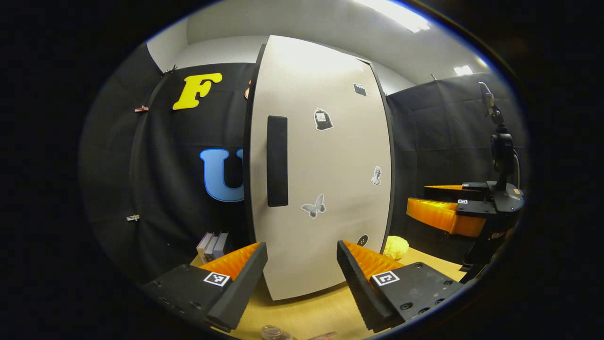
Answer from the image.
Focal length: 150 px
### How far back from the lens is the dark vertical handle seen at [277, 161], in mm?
Around 300 mm

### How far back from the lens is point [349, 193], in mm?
Around 339 mm

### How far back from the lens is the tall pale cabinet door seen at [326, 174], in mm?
Around 324 mm

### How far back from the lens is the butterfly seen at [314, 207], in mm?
Around 320 mm

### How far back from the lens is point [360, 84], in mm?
Around 338 mm

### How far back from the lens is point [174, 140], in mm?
Around 578 mm

